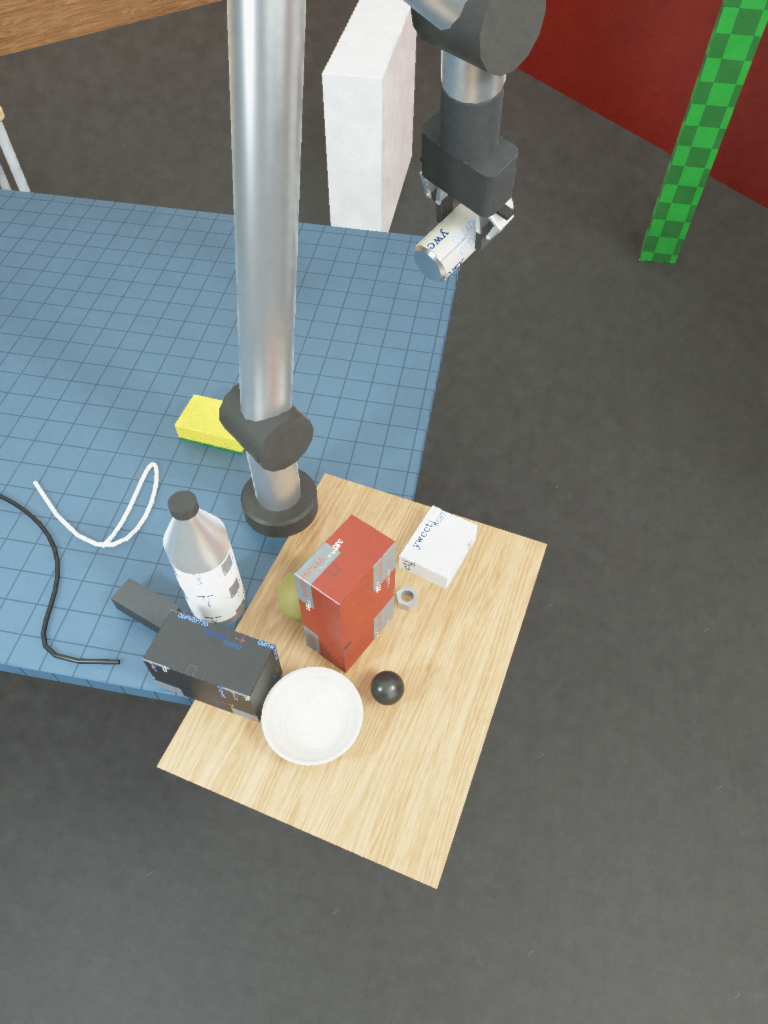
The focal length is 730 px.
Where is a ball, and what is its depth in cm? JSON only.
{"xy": [387, 688], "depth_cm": 83.1}
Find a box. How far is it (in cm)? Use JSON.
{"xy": [438, 546], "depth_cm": 95.6}
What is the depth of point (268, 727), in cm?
82.1
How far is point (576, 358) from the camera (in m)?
2.089
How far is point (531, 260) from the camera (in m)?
2.359
